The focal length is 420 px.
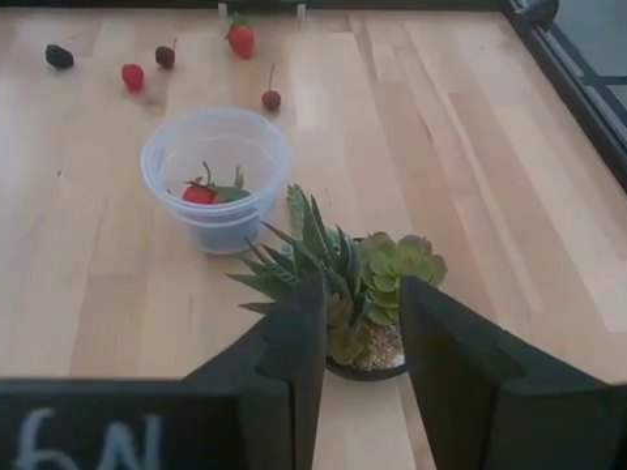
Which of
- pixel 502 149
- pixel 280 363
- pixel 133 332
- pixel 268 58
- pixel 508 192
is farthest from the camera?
pixel 268 58

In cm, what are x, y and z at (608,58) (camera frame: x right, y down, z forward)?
(167.9, -100.9, 234.6)

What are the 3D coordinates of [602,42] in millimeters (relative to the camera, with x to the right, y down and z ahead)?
(1715, -1142, 2440)

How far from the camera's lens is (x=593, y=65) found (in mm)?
2294

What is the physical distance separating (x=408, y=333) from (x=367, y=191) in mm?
327

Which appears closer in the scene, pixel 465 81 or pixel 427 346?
pixel 427 346

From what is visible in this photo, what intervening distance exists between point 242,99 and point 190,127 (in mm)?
153

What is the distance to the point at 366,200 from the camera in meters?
0.408

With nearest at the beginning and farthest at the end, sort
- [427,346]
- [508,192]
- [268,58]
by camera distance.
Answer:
[427,346], [508,192], [268,58]

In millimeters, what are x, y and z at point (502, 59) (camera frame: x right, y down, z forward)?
(256, -238, 563)

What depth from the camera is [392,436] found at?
0.948 feet

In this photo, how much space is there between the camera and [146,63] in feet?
1.655

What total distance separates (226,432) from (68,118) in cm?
49.7

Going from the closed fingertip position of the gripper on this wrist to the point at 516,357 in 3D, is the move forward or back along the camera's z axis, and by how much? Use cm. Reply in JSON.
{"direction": "back", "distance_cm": 4.4}

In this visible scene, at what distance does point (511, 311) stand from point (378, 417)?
5.80 inches

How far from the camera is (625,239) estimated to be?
402 millimetres

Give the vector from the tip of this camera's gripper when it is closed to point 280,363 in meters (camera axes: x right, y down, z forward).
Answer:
(-0.017, 0.000, -0.047)

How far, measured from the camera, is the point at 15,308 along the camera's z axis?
0.323 m

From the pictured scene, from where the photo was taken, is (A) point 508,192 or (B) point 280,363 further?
(A) point 508,192

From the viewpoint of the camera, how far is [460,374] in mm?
69

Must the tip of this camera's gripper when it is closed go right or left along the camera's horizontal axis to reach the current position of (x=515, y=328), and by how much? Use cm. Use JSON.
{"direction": "right", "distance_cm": 15.3}

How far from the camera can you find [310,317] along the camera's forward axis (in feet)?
0.262

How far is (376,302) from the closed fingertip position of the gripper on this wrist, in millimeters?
159

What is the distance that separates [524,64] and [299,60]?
303 mm

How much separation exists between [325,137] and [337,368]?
267 mm

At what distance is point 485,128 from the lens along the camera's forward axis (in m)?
0.480
